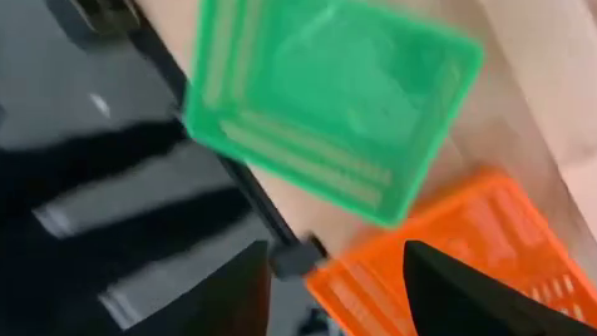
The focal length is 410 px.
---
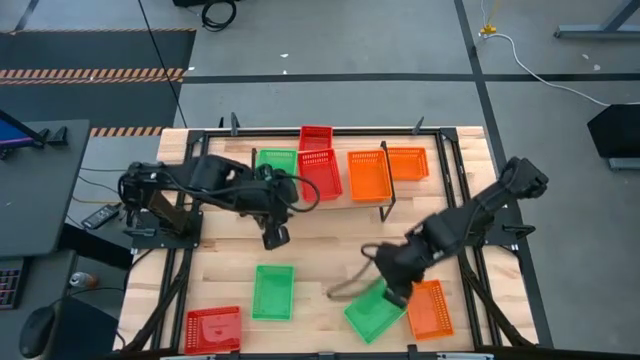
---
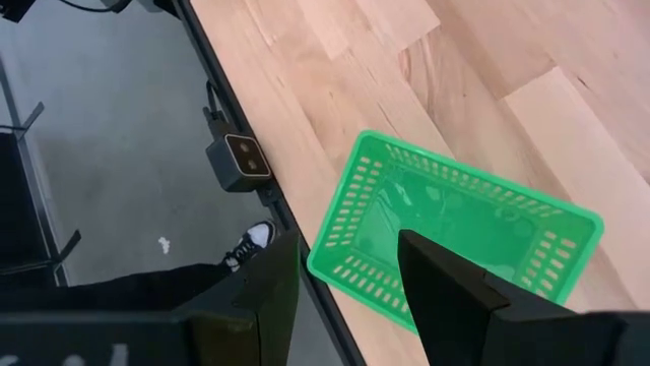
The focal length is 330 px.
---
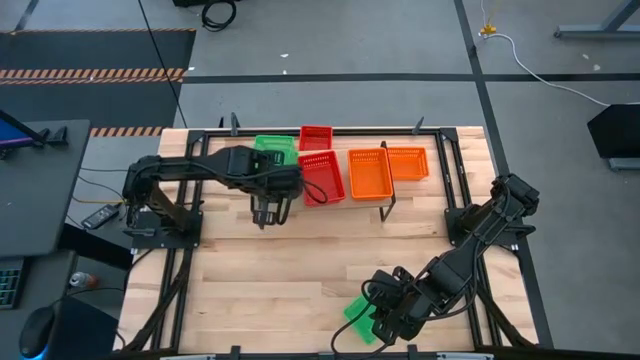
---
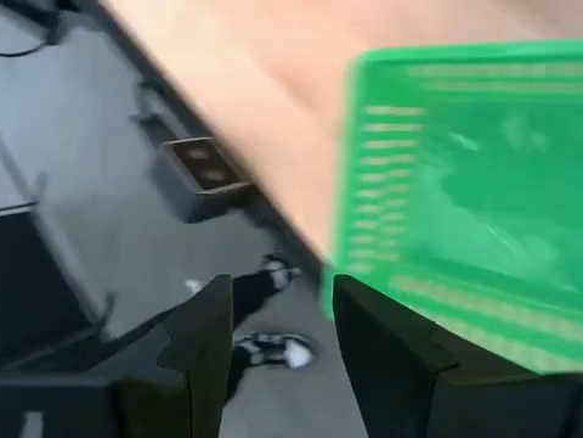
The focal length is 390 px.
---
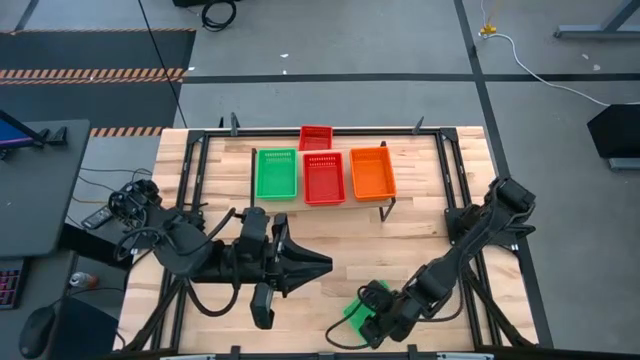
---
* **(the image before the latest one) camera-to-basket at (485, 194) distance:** 190mm
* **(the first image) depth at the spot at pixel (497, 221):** 265mm
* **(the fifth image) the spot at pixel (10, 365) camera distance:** 1572mm
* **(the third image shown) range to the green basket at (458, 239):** 257mm
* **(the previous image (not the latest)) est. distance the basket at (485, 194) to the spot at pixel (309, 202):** 93mm
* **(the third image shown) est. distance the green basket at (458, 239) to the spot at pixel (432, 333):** 192mm
